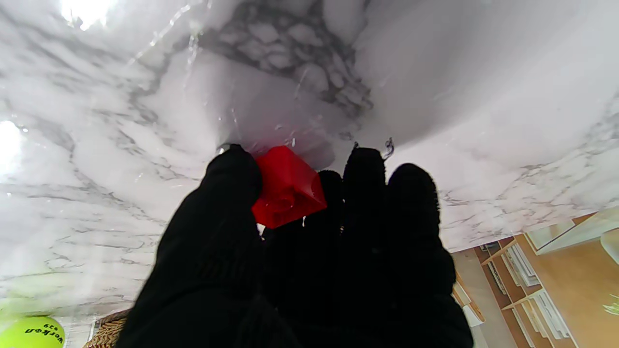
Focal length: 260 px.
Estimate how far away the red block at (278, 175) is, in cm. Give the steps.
True size ≈ 3.4 cm
Endpoints: (268, 150), (296, 219)
Size in the image = √((296 − 268)² + (219 − 150)²) = 74 px
Depth = focal length × true size ÷ size in the image = 260 × 3.4 ÷ 74 = 11.9 cm
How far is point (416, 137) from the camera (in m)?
0.128
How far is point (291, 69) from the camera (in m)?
0.085
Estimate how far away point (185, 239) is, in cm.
6.5
